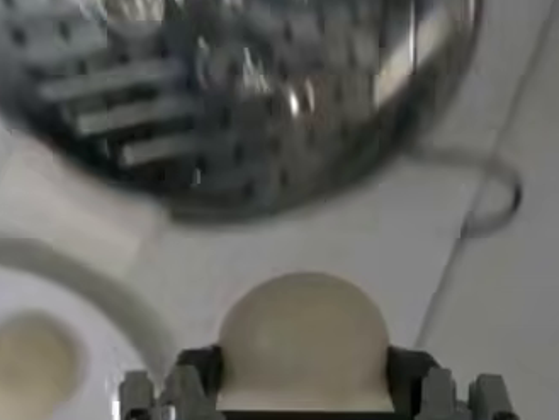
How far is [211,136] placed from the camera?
0.34 m

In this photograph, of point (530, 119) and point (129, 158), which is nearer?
point (129, 158)

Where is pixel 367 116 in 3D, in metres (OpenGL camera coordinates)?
(0.054, 0.057, -0.341)

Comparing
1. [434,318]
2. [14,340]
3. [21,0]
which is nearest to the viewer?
[21,0]

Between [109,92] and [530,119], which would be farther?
[530,119]

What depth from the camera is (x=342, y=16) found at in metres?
0.34

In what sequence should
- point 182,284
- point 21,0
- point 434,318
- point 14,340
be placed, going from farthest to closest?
point 434,318
point 182,284
point 14,340
point 21,0

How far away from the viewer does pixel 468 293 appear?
0.55 metres

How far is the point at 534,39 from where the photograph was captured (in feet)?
1.94

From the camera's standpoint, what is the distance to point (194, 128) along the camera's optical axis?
339 millimetres

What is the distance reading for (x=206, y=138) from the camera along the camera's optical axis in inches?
13.37

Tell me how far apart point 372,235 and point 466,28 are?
0.24m

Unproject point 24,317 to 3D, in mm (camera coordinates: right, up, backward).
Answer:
(-200, -84, -432)

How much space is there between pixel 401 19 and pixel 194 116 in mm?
140

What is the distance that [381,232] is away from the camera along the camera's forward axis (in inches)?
20.95

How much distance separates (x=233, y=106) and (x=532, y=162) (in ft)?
1.23

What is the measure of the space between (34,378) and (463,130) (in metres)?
0.45

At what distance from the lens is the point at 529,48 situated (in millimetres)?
590

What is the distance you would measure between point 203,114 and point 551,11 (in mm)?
451

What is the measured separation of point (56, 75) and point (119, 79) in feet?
0.12

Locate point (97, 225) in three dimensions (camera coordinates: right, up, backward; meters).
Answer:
(-0.153, -0.013, -0.466)

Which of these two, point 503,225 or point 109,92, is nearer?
point 109,92

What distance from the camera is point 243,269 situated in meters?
0.50
